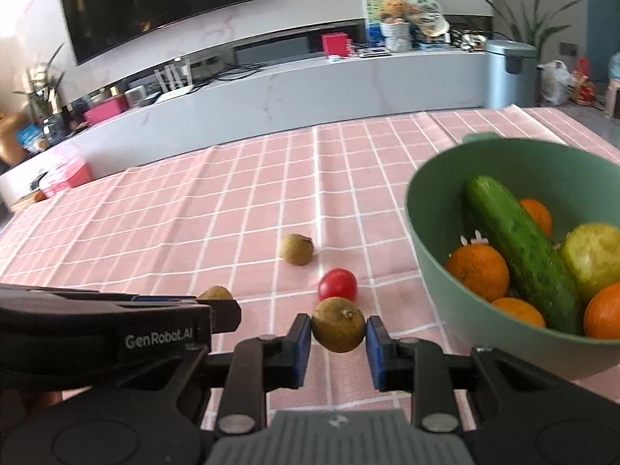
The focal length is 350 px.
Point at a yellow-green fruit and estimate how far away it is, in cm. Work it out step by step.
Location: (338, 323)
Edge pixels: (338, 297), (338, 352)
Span in pixels = 352 − 297 = 55 px
Real span ≈ 2.3 cm
Distance from the camera = focal length × real span / span in pixels = 350 × 2.3 / 55 = 14.6 cm
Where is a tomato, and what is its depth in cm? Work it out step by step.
Location: (338, 283)
Edge pixels: (318, 284), (357, 285)
Span in pixels = √((357 − 318)² + (285 − 284)²) = 39 px
Real span ≈ 2.6 cm
Distance from the camera = focal length × real span / span in pixels = 350 × 2.6 / 39 = 23.3 cm
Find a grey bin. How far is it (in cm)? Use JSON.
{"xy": [510, 61], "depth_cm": 115.5}
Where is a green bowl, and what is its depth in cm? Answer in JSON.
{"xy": [577, 185], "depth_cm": 22.8}
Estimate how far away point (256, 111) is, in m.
1.55
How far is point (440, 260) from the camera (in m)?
0.24
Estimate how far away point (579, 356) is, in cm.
11.4
